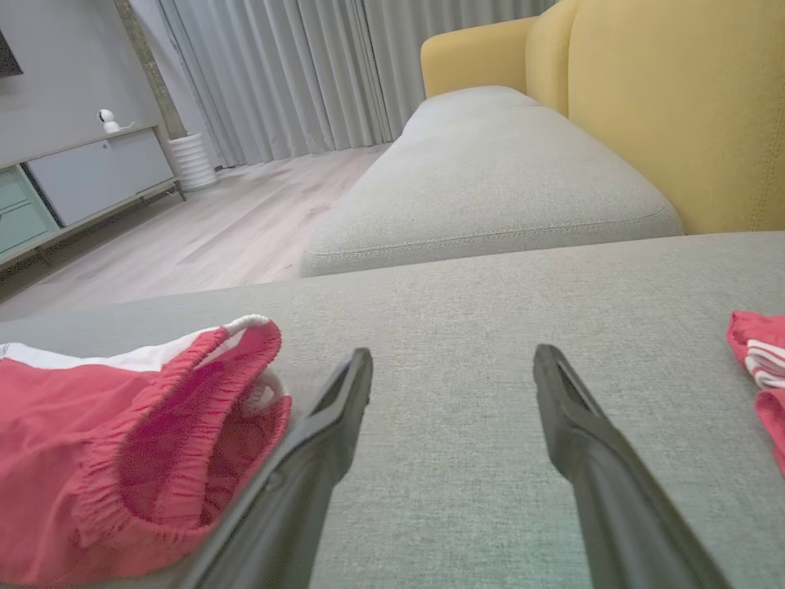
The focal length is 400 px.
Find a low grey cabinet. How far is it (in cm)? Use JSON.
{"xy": [47, 188], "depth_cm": 182.0}
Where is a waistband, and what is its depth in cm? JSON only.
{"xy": [169, 424], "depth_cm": 16.4}
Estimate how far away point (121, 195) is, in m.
2.228
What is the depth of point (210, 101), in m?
3.369
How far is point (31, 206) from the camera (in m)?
1.757
